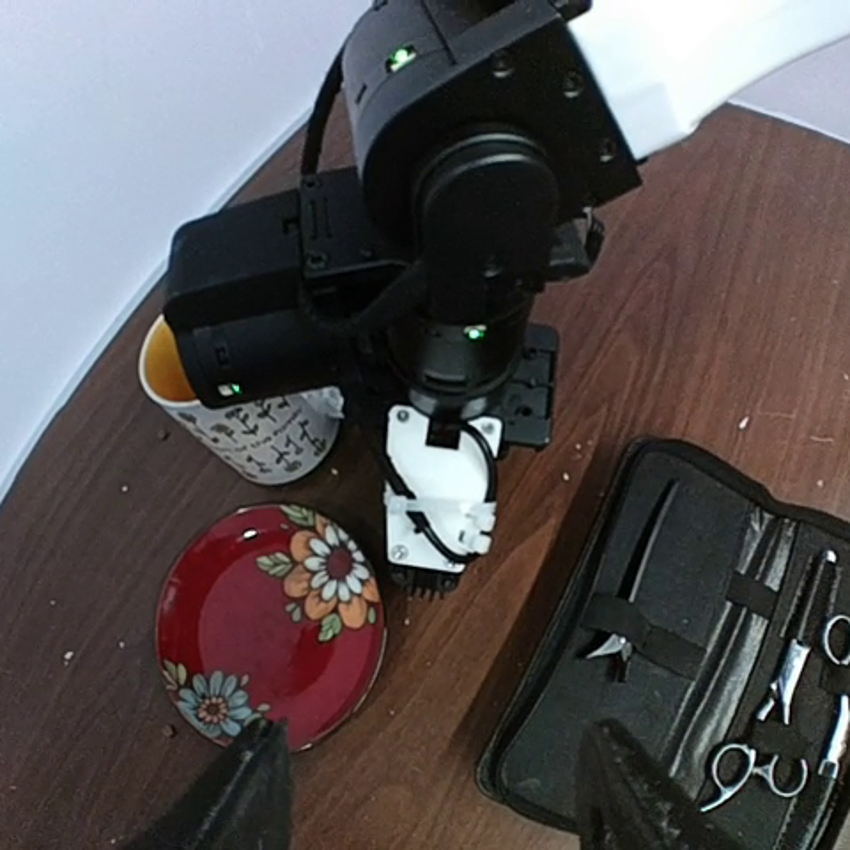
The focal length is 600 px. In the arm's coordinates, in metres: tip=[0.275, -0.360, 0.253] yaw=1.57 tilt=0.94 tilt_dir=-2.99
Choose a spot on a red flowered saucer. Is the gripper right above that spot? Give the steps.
Red flowered saucer: at (268, 611)
Spot straight below the gripper: (516, 742)
Gap right in the image ≈ -0.152 m
Gap up in the image ≈ 0.077 m
Image right, in the arm's axes = (cos(yaw), sin(yaw)) = (cos(1.57), sin(1.57)) = (0.001, 1.000)
Image up, in the arm's axes = (-sin(yaw), cos(yaw)) = (-1.000, 0.001)
Move = gap right · image right + gap up · image up = -0.152 · (0.001, 1.000) + 0.077 · (-1.000, 0.001) = (-0.077, -0.152) m
Target = tip + move = (0.275, -0.360) + (-0.077, -0.152) = (0.198, -0.512) m
Distance to move = √((-0.077)² + (-0.152)²) = 0.170 m
Lined up (within 0.02 m)? 0.170 ≥ 0.02, so no
